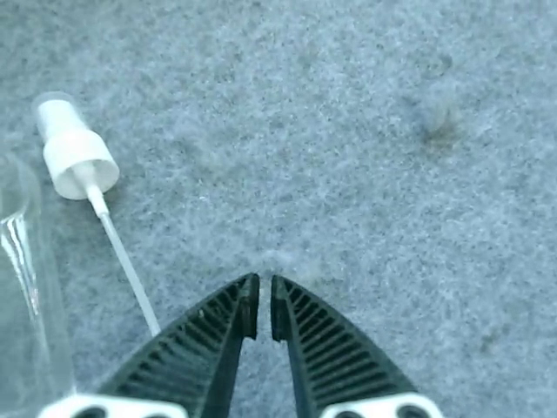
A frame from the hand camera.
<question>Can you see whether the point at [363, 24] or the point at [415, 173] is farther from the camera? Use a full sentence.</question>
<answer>Depth comparison of the point at [363, 24] and the point at [415, 173]: the farther is the point at [363, 24].</answer>
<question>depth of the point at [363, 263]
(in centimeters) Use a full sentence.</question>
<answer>Along the camera's viewing axis, the point at [363, 263] is 14.4 centimeters out.</answer>
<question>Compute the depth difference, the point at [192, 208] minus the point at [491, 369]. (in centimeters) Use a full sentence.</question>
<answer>The depth of the point at [192, 208] minus the depth of the point at [491, 369] comes out to 2.3 centimeters.</answer>
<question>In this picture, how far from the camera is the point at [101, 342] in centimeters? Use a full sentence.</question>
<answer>Looking through the camera, the point at [101, 342] is about 13.9 centimeters away.</answer>
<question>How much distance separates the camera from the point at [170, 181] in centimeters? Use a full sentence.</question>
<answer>From the lens, the point at [170, 181] is about 15.8 centimeters away.</answer>
